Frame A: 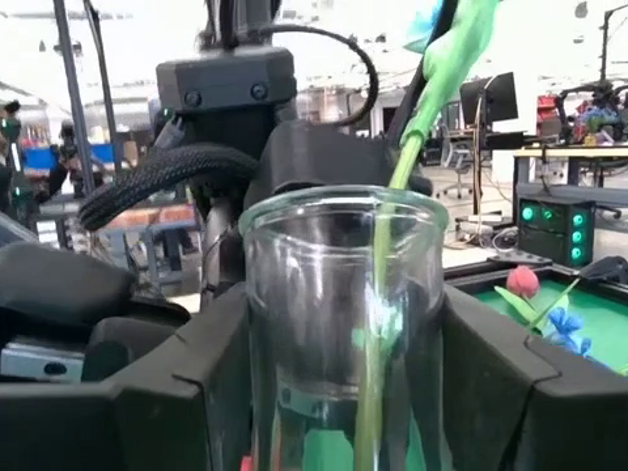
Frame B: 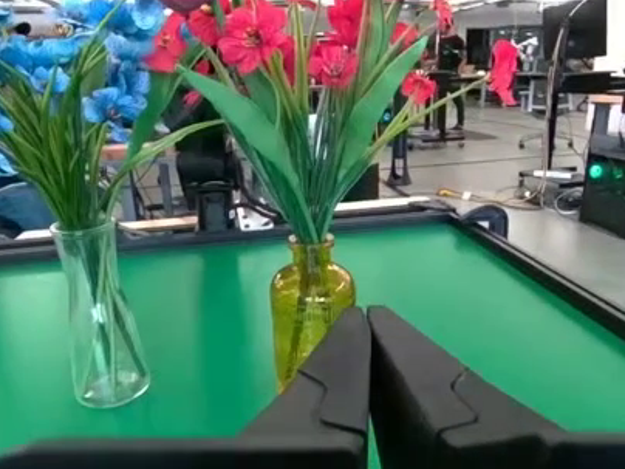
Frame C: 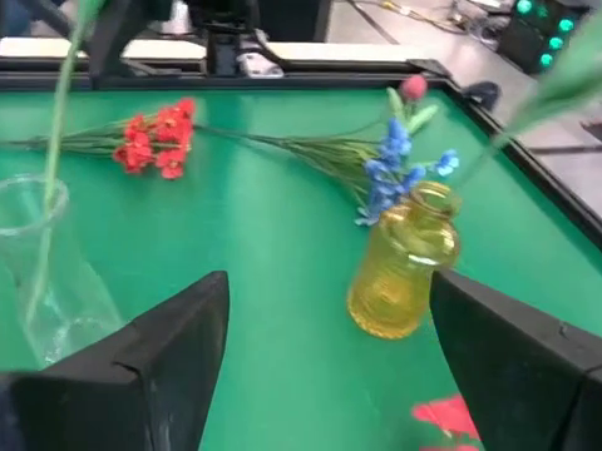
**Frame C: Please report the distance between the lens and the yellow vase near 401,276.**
The camera is 281 mm from the yellow vase near 401,276.

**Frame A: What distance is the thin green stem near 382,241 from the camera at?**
It's 86 mm away.

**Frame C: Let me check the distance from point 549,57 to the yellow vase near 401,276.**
Just about 3229 mm.

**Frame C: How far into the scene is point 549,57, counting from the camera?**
Approximately 2798 mm.

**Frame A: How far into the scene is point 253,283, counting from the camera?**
It's about 94 mm away.

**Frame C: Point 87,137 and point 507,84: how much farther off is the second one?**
Close to 2271 mm.

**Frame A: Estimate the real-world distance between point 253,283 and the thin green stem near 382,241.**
approx 30 mm

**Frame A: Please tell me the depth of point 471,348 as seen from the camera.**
The camera is 77 mm from point 471,348.

